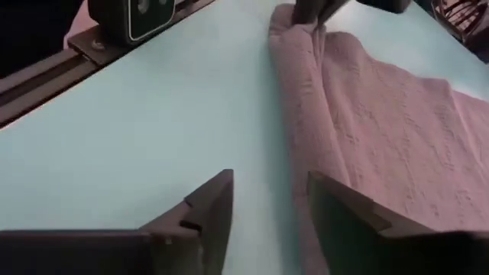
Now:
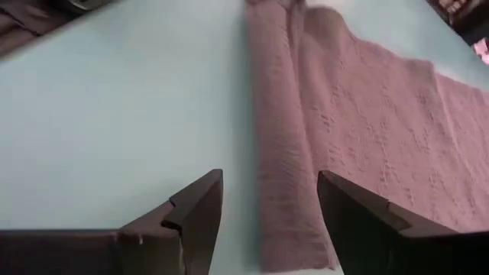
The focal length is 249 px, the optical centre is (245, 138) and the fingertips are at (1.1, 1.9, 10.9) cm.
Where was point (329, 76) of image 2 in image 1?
[351, 96]
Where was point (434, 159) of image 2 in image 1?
[458, 175]
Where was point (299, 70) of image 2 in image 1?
[325, 91]
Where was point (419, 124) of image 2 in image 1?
[439, 140]
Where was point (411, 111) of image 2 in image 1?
[431, 127]
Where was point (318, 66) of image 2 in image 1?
[340, 87]
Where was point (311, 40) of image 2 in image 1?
[331, 62]
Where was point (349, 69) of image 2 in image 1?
[369, 89]
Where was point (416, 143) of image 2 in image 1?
[439, 160]
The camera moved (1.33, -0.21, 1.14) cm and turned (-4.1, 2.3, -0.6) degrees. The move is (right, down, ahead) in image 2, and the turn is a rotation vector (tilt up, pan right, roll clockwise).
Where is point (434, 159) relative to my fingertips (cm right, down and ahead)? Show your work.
In image 1: (458, 175)
Lens distortion: small
Without the rotation = (458, 175) rotated by (4.1, -2.3, 0.6) degrees = (439, 158)
Disparity in x = 439 - 434 = 5 px, too small to triangulate
Depth ~ 25.0 cm
Right of the camera ~ 19.3 cm
Down from the camera ~ 2.1 cm
From the fingertips = (right, down, depth) - fingertips = (19.3, 2.1, 25.0) - (1.1, 1.9, 10.9) = (18.2, 0.2, 14.1) cm
If I closed now, would that point be between the fingertips? no
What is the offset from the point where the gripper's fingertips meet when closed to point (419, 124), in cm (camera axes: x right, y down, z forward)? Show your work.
In image 1: (439, 140)
Lens distortion: small
Without the rotation = (439, 140) rotated by (4.1, -2.3, 0.6) degrees = (424, 124)
Disparity in x = 424 - 419 = 5 px, too small to triangulate
Depth ~ 26.1 cm
Right of the camera ~ 18.5 cm
Down from the camera ~ -1.5 cm
From the fingertips = (right, down, depth) - fingertips = (18.5, -1.5, 26.1) - (1.1, 1.9, 10.9) = (17.4, -3.4, 15.2) cm
If I closed now, would that point be between the fingertips? no
